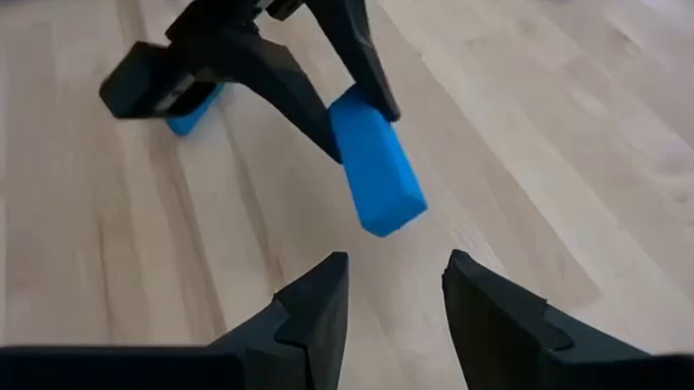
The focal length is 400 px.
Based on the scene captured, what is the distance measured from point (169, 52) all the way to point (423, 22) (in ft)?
0.937

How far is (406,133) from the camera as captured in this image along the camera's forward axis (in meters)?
0.330

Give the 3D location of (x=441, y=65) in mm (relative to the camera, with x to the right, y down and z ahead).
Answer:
(89, -122, 365)

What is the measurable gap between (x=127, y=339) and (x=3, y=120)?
262mm

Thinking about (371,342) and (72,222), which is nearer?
(371,342)

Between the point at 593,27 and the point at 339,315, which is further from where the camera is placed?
the point at 593,27

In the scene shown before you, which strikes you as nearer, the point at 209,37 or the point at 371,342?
the point at 209,37

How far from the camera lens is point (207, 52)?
0.172 m

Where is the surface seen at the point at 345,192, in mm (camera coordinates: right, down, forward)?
(-1, -2, 307)

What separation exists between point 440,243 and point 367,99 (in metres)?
0.142

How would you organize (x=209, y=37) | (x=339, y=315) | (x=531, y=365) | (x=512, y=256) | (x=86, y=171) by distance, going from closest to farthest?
(x=531, y=365)
(x=339, y=315)
(x=209, y=37)
(x=512, y=256)
(x=86, y=171)

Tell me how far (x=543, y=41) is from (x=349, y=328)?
322 millimetres

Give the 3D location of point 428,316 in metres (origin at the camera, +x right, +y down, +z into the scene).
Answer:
(0.054, 0.080, 0.256)

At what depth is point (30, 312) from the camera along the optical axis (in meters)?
0.281

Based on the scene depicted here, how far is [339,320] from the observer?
85 mm

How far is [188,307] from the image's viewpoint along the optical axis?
0.895 ft

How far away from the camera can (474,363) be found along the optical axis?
8.2 centimetres

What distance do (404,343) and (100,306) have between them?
0.212 meters

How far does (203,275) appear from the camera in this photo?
11.17 inches

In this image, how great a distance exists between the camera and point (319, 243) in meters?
0.288

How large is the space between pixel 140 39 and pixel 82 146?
0.137m

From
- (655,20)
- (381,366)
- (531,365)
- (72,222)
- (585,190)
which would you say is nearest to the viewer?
(531,365)

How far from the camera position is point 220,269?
0.285m
